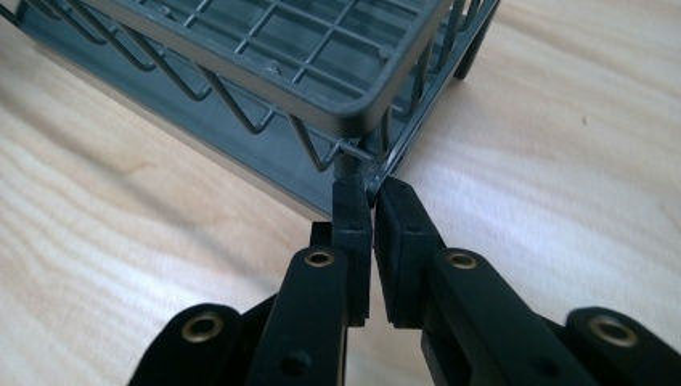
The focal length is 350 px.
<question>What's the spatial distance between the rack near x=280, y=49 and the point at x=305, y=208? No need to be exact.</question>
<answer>9 centimetres</answer>
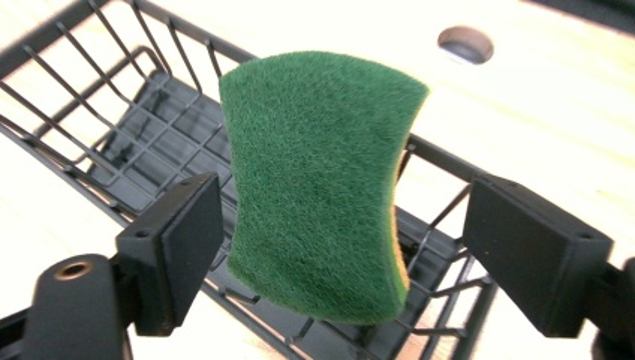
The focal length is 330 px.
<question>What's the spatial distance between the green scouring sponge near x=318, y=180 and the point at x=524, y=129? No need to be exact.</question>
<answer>22 centimetres</answer>
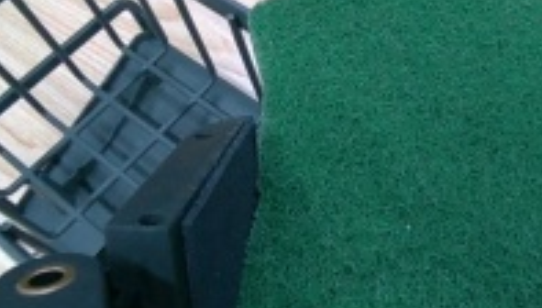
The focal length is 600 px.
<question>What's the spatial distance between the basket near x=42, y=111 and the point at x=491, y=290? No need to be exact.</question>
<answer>21 centimetres</answer>
